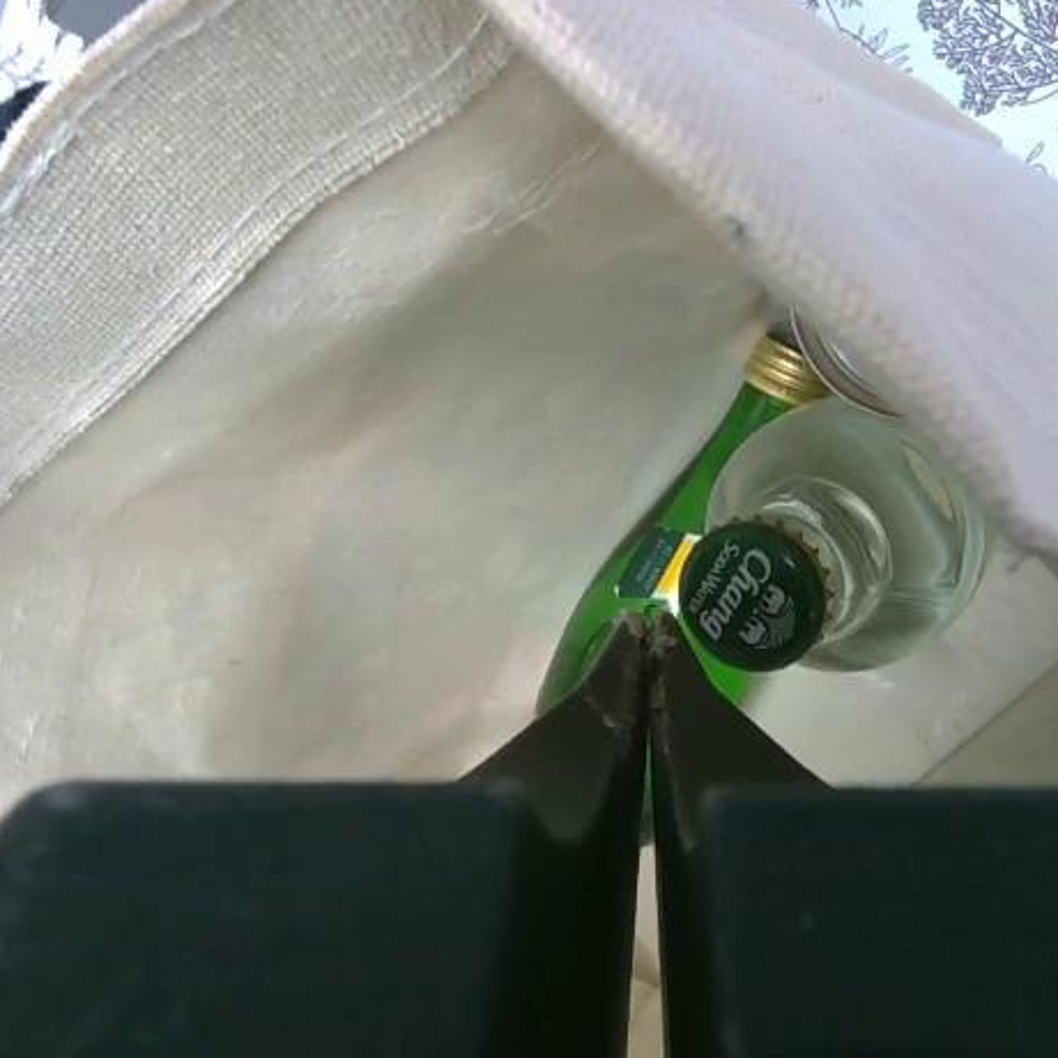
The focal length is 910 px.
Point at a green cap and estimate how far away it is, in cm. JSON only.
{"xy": [755, 592], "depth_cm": 15.5}
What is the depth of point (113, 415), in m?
0.127
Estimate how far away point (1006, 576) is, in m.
0.295
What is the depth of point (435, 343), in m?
0.167
